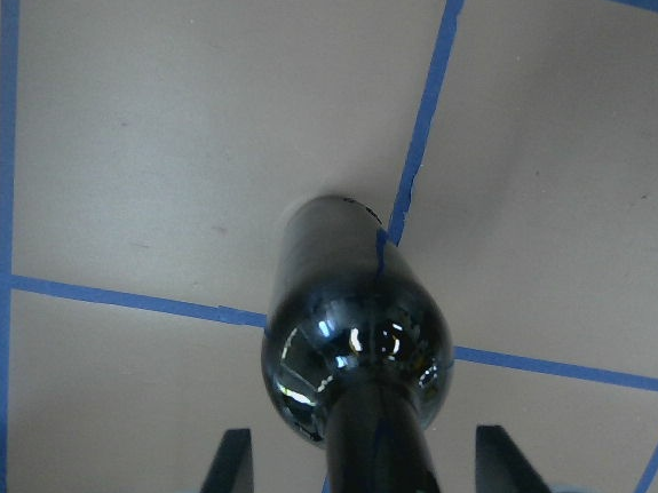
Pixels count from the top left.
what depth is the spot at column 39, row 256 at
334 mm.

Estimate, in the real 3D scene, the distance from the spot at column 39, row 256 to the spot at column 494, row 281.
296 mm.

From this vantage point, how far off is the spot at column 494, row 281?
353 mm.

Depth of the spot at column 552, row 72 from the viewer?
314 mm.

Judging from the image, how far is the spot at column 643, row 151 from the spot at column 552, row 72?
80 mm.

